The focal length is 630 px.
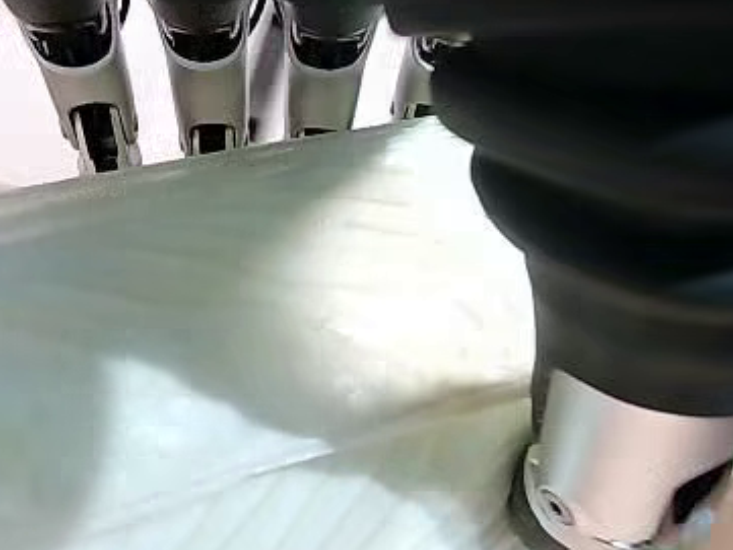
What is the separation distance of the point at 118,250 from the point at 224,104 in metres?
0.058

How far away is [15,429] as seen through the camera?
0.258 ft

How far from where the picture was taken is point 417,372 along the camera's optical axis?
0.322 feet

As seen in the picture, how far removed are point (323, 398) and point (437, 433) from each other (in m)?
0.018

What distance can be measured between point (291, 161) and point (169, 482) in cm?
5.7

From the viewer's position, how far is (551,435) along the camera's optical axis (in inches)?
3.29

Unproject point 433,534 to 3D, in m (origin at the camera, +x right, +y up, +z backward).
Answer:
(0.010, -0.041, -0.098)

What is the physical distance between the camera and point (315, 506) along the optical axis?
0.292 ft

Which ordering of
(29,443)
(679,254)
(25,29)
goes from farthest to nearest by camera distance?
(25,29), (29,443), (679,254)

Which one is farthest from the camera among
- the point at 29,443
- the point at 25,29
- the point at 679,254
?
the point at 25,29

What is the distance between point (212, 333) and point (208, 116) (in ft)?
0.227

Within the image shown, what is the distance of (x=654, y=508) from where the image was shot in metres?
0.082

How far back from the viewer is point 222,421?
8.7 centimetres

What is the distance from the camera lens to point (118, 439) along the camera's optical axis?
0.082m

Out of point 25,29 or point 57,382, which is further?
point 25,29

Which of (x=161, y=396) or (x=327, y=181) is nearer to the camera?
(x=161, y=396)

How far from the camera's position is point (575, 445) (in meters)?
0.080

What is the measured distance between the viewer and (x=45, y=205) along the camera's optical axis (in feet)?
0.313

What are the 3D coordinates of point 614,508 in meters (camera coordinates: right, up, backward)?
(0.031, -0.030, -0.083)

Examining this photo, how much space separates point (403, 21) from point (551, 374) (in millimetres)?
43

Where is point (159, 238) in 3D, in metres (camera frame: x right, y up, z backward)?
(-0.033, 0.006, -0.098)

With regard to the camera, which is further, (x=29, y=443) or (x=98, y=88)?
(x=98, y=88)
